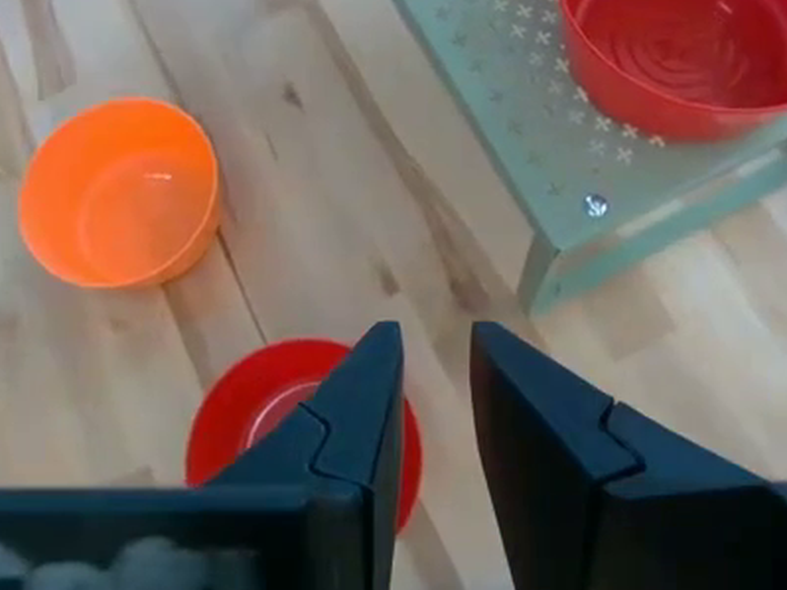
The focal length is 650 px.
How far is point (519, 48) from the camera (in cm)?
28.1
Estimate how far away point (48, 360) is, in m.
0.392
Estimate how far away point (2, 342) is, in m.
0.398
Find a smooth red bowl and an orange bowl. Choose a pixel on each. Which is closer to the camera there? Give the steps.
Smooth red bowl: at (277, 377), depth ≈ 35.8 cm
Orange bowl: at (119, 192), depth ≈ 41.9 cm
Depths: 35.8 < 41.9
Closer: smooth red bowl
